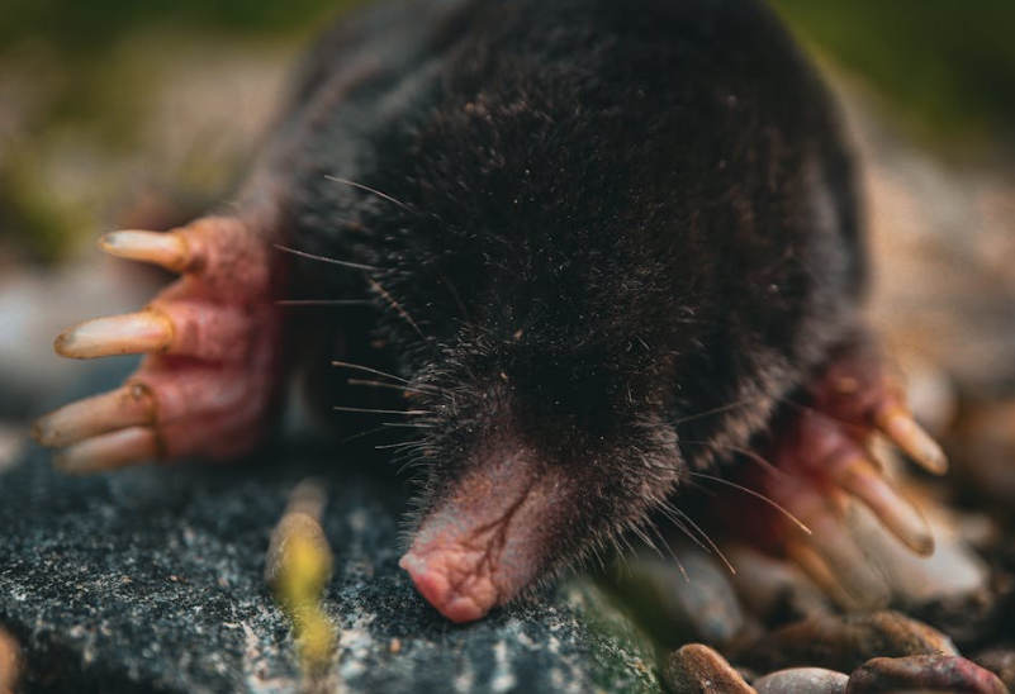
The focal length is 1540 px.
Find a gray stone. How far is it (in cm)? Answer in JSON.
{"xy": [844, 641], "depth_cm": 10.2}
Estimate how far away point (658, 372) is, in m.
0.10
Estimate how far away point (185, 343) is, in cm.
11.2
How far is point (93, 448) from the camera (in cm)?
11.2
